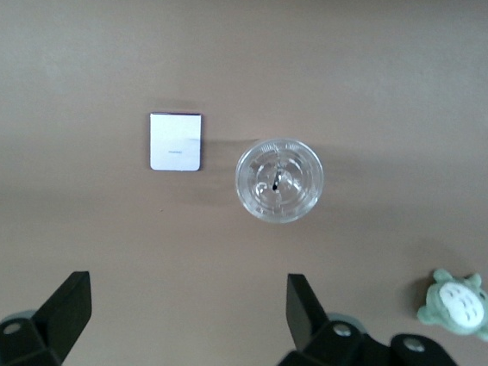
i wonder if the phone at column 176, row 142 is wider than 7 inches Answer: No
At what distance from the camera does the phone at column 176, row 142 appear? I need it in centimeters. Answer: Approx. 50.3 centimeters
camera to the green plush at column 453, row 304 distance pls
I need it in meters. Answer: Approx. 0.498 meters
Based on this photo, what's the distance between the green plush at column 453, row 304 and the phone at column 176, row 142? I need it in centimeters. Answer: Approx. 48.4 centimeters
